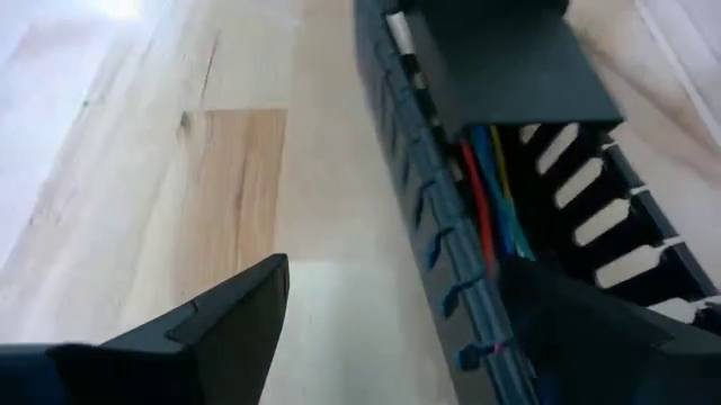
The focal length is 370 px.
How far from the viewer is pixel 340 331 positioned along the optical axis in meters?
0.143

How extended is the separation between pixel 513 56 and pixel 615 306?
88 mm

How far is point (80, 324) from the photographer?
144 mm

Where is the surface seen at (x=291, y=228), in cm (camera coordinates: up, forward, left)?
(-1.0, 16.1, 3.2)

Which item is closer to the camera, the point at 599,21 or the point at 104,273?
the point at 104,273

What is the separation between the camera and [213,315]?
67 millimetres

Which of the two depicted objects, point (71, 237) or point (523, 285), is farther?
point (71, 237)

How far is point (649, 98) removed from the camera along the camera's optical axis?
187 millimetres

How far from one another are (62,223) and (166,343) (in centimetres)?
14.8

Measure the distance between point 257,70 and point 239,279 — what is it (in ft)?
0.486

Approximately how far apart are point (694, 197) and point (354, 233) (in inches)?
6.06

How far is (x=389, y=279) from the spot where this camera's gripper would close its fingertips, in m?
0.043

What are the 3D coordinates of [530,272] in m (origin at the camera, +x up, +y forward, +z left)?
(-0.017, 0.091, -0.042)

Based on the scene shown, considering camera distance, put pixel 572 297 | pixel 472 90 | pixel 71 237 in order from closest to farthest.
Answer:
pixel 572 297 < pixel 472 90 < pixel 71 237

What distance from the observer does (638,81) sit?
0.192m

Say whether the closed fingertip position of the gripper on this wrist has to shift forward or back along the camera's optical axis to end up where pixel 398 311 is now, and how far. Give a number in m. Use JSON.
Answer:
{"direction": "forward", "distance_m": 0.036}

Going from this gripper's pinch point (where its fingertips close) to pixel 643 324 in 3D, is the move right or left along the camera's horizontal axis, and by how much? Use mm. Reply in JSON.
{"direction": "right", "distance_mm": 40}

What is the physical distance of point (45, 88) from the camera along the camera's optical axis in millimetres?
191

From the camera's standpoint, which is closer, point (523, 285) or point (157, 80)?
point (523, 285)

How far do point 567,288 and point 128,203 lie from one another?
17.5 centimetres

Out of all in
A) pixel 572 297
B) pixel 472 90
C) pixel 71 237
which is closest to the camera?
pixel 572 297

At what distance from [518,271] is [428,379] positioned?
0.064 m

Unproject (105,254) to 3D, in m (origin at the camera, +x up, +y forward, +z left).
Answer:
(-0.021, 0.156, 0.111)

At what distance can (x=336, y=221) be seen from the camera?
6.39 inches

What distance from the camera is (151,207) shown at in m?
0.164

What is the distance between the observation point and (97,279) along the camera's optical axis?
0.152m

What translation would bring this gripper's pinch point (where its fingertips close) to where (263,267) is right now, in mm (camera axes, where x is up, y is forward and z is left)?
(3, -16, 36)
